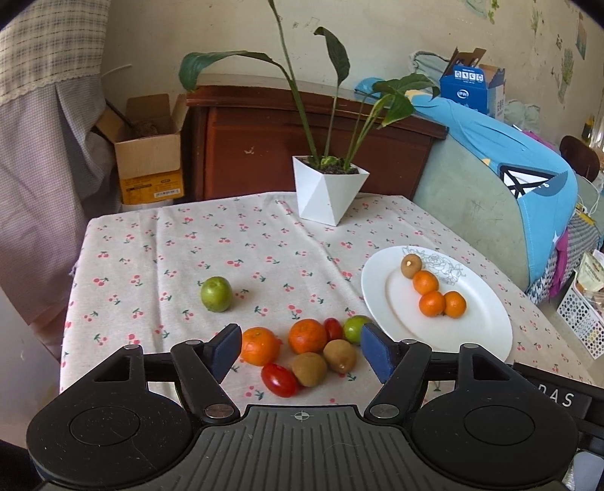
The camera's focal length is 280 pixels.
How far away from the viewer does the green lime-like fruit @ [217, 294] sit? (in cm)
Depth: 23.0 centimeters.

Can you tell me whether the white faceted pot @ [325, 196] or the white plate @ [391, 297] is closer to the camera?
The white plate.

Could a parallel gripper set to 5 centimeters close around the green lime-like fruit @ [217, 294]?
yep

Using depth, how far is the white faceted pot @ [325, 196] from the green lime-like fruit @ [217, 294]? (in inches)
Around 8.3 inches, point to point.

